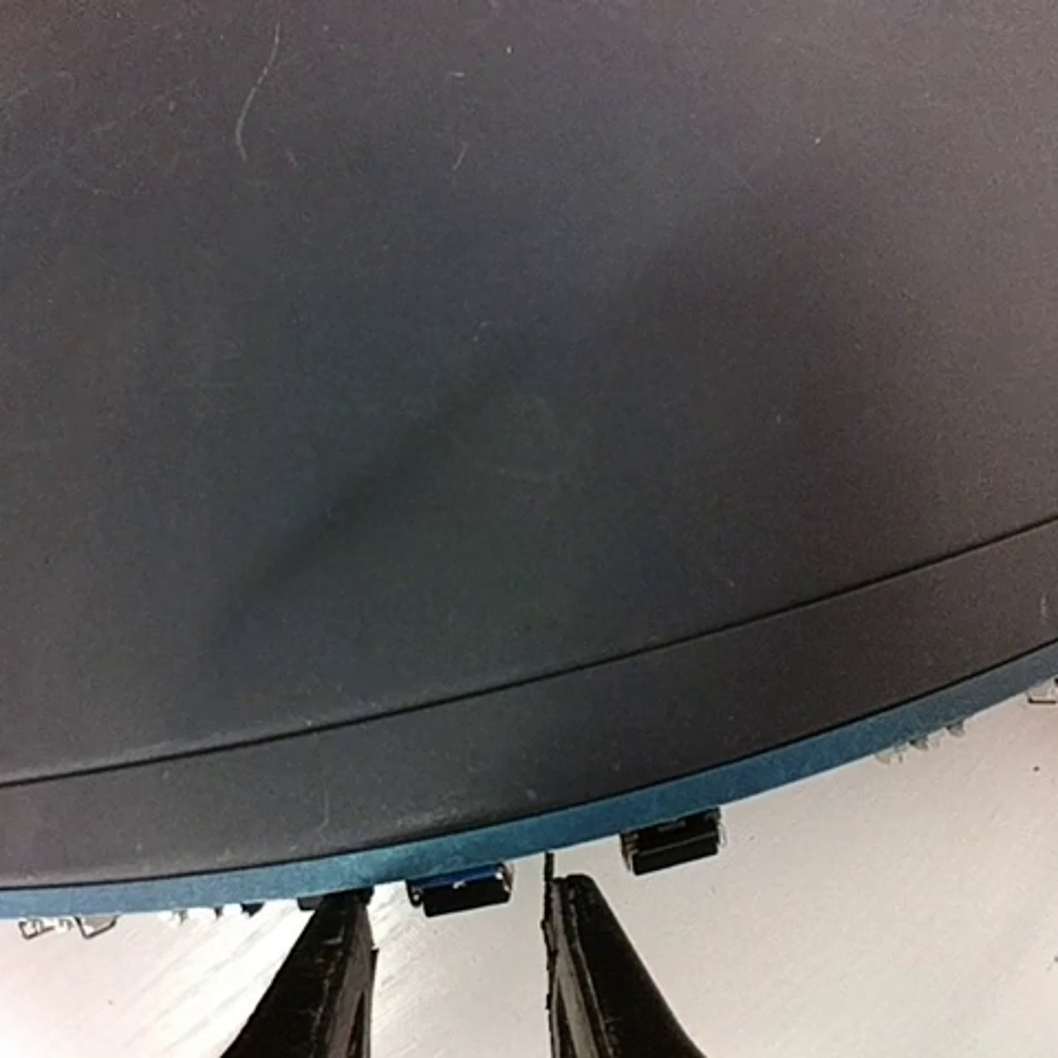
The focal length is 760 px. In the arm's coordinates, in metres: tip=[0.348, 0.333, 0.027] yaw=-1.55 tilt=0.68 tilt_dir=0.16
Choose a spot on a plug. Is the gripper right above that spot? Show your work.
Plug: at (463, 891)
Spot straight below the gripper: (457, 916)
Gap right in the picture ~ 0.001 m
Gap up in the picture ~ 0.004 m
Picture right, in the arm's axes = (cos(yaw), sin(yaw)) = (cos(-1.55), sin(-1.55)) = (0.021, -1.000)
Picture up, in the arm's axes = (-sin(yaw), cos(yaw)) = (1.000, 0.021)
Move = gap right * picture right + gap up * picture up = 0.001 * (0.021, -1.000) + 0.004 * (1.000, 0.021) = (0.004, -0.001) m
New position = tip + move = (0.348, 0.333) + (0.004, -0.001) = (0.352, 0.332) m
Length of the move = sqrt(0.004**2 + (-0.001)**2) = 0.004 m
Lined up (within 0.02 m)? 0.004 < 0.02, so yes
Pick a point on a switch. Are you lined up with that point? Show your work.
Switch: at (435, 397)
Spot straight below the gripper: (457, 916)
Gap right in the picture ~ 0.000 m
Gap up in the picture ~ 0.068 m
Picture right, in the arm's axes = (cos(yaw), sin(yaw)) = (cos(-1.55), sin(-1.55)) = (0.021, -1.000)
Picture up, in the arm's axes = (-sin(yaw), cos(yaw)) = (1.000, 0.021)
Move = gap right * picture right + gap up * picture up = 0.000 * (0.021, -1.000) + 0.068 * (1.000, 0.021) = (0.068, 0.001) m
New position = tip + move = (0.348, 0.333) + (0.068, 0.001) = (0.416, 0.334) m
Length of the move = sqrt(0.068**2 + 0.001**2) = 0.068 m
Lined up (within 0.02 m)? 0.068 >= 0.02, so no
